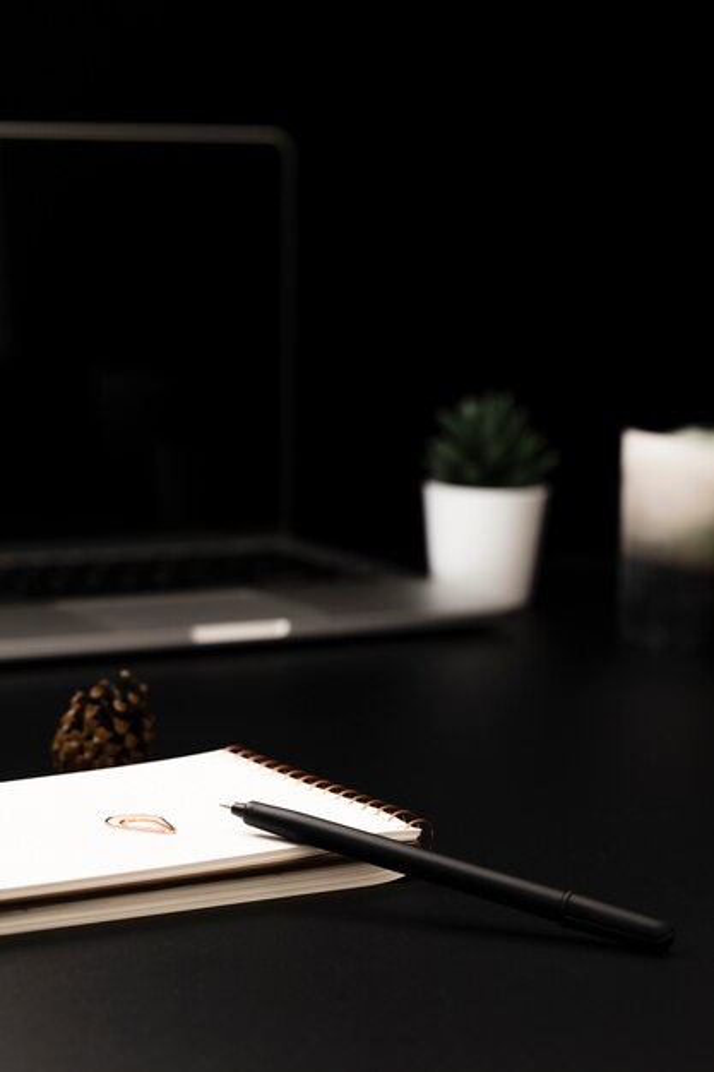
1. Which lies at a shorter distance from the camera: the laptop trackpad or the black pen?
The black pen.
2. Which lies at a shorter distance from the camera: the pine cone or the potted succulent?
The pine cone.
3. Which lies at a shorter distance from the camera: the heart-shaped paper clip or the white ceramic pot?
The heart-shaped paper clip.
4. Which lies at a shorter distance from the camera: the spot at (408, 254) or the spot at (497, 608)?
The spot at (497, 608).
5. The black pen at (461, 875) from the pine cone at (105, 726), distance (centimetres)?
17 cm.
6. the depth at the spot at (36, 184) (centimetres)?
132 cm.
7. What's the distance from my viewpoint to the spot at (122, 396) (centimetres)?
136 cm.
8. Distance from the potted succulent at (487, 497) to the white ceramic pot at (485, 538) (centimetres)?
2 cm.
